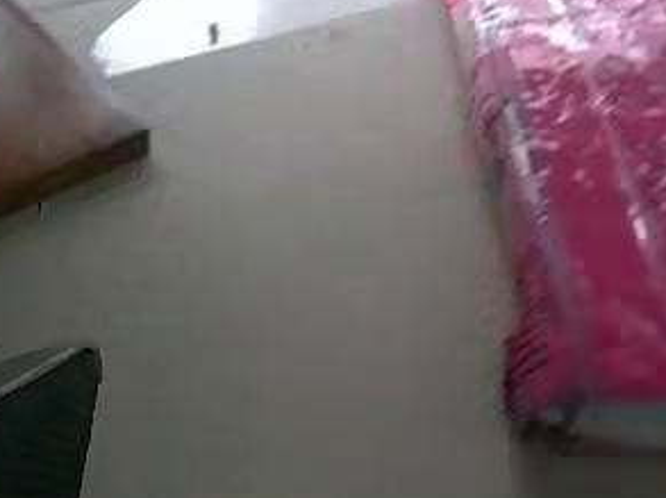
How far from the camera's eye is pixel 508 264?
234 mm

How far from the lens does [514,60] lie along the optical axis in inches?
10.11

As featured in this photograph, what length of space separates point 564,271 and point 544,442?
1.51 inches

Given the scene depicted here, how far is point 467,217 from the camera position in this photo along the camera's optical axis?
0.246 metres

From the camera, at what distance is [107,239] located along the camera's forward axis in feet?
0.729

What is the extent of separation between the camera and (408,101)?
0.920ft

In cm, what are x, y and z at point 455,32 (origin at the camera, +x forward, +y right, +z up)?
(30.7, 4.1, 7.2)

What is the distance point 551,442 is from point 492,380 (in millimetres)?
20

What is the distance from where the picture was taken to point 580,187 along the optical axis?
220 mm

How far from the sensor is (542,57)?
10.20 inches

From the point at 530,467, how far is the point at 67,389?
128mm

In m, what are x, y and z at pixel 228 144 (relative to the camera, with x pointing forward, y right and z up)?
(0.254, -0.029, 0.029)

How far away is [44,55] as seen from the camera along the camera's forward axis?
0.259 meters

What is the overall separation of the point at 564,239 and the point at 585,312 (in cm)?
2.2

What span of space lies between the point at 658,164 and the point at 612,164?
0.013 meters

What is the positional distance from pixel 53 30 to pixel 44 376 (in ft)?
0.720

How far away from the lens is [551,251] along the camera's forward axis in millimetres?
206

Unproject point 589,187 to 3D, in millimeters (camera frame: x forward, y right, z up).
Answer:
(220, 63, 15)
